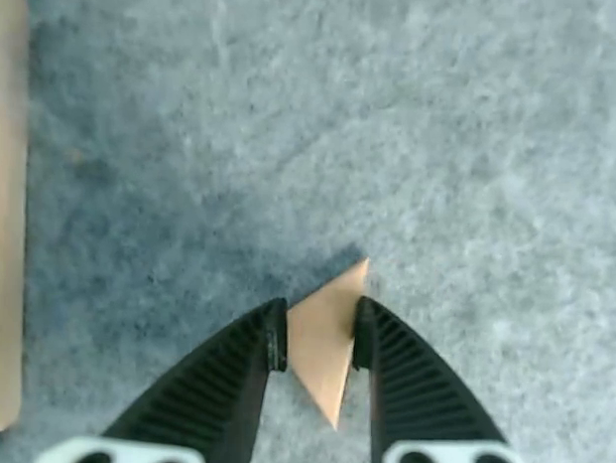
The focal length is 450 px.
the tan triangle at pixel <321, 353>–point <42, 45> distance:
12 centimeters
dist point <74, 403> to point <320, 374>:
7 centimeters
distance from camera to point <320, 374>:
12 centimeters
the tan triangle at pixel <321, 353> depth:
12 centimeters
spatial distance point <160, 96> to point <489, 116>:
9 centimeters
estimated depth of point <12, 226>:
13 centimeters
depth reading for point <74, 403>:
13 centimeters
